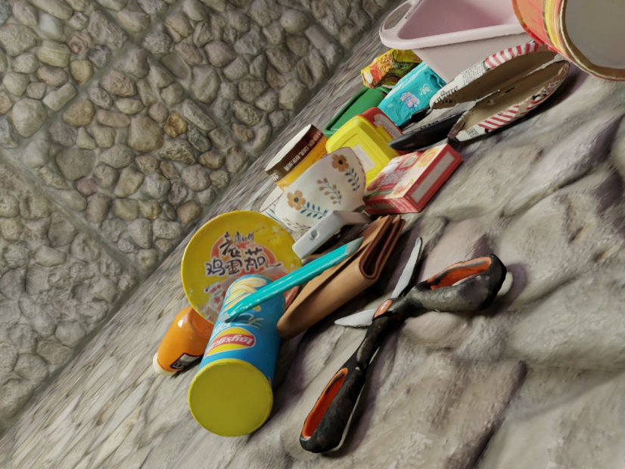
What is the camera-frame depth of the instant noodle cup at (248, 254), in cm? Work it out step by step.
Opposite edges: (186, 296), (287, 231)
Real span across the line of sight ≈ 14.7 cm
Apparent span = √((287 - 186)² + (296 - 231)²) = 120 px
Focal length ≈ 690 px
Distance from the camera = focal length × real span / apparent span = 690 × 14.7 / 120 = 84.5 cm
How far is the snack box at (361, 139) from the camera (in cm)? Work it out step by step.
Opposite edges: (327, 152), (377, 107)
Real span across the line of sight ≈ 8.6 cm
Apparent span = √((377 - 327)² + (152 - 107)²) = 67 px
Distance from the camera = focal length × real span / apparent span = 690 × 8.6 / 67 = 88.6 cm
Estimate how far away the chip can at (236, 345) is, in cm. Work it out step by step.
Opposite edges: (269, 279), (217, 435)
Real span across the line of sight ≈ 16.1 cm
Apparent span = √((269 - 217)² + (435 - 279)²) = 164 px
Distance from the camera = focal length × real span / apparent span = 690 × 16.1 / 164 = 67.7 cm
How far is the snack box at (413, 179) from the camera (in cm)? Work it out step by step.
Opposite edges: (445, 143), (378, 215)
Real span across the line of sight ≈ 10.9 cm
Apparent span = √((445 - 378)² + (215 - 143)²) = 98 px
Distance from the camera = focal length × real span / apparent span = 690 × 10.9 / 98 = 76.7 cm
